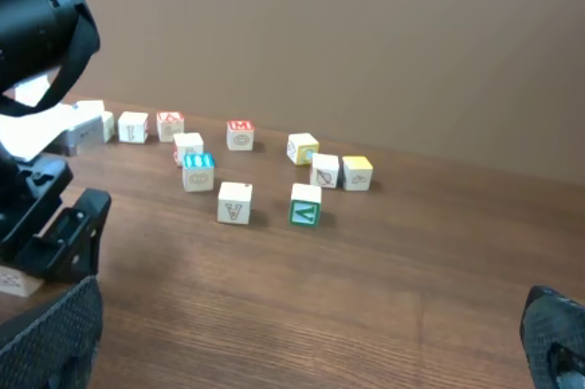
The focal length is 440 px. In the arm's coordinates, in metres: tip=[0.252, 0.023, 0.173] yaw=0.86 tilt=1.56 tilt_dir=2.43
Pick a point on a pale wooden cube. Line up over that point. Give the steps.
Pale wooden cube: pixel (11, 282)
Going straight down, the gripper lands: below the image
Gap right in the image ≈ -0.195 m
Gap up in the image ≈ 0.167 m
Image right, in the arm's axes = (cos(yaw), sin(yaw)) = (cos(0.86), sin(0.86)) = (0.652, 0.758)
Image up, in the arm's axes = (-sin(yaw), cos(yaw)) = (-0.758, 0.652)
Move = gap right * image right + gap up * image up = -0.195 * (0.652, 0.758) + 0.167 * (-0.758, 0.652) = (-0.254, -0.039) m
New position = tip + move = (0.252, 0.023) + (-0.254, -0.039) = (-0.002, -0.016) m
Length of the move = sqrt((-0.254)^2 + (-0.039)^2) = 0.257 m
Already lined up (within 0.02 m)? 0.257 >= 0.02, so no
